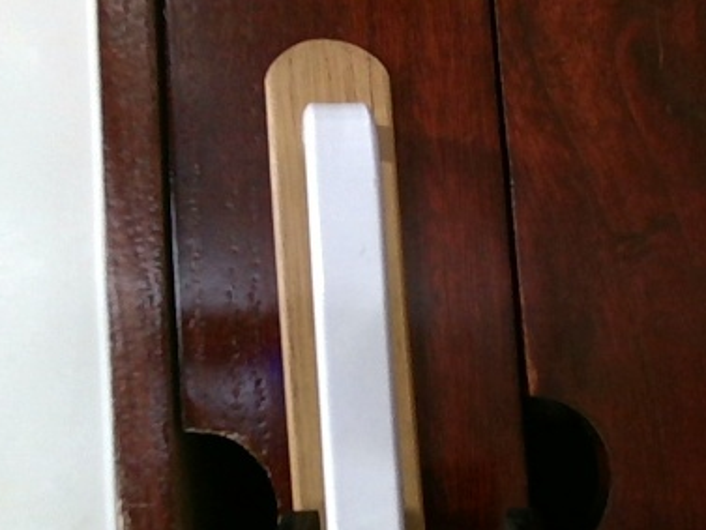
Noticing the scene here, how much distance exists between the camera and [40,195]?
0.574ft

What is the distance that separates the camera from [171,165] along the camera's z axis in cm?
17.6

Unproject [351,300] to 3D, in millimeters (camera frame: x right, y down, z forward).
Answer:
(0, 7, 142)

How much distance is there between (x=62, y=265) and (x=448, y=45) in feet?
0.342

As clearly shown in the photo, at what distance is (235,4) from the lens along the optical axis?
0.589 feet

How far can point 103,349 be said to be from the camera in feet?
0.566

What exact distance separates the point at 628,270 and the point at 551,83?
0.052 meters

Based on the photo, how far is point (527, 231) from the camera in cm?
17.6

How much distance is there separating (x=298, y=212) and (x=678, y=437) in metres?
0.110

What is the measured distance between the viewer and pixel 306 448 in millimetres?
166

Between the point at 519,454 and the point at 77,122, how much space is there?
5.08 inches

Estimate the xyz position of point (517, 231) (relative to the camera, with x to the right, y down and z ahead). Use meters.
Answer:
(0.041, -0.008, 0.176)

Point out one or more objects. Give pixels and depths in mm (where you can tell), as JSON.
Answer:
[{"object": "strip", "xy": [321, 92]}, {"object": "handle", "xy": [362, 418], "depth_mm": 140}]

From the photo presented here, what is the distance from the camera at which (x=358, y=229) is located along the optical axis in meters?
0.144

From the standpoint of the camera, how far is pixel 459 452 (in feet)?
0.560
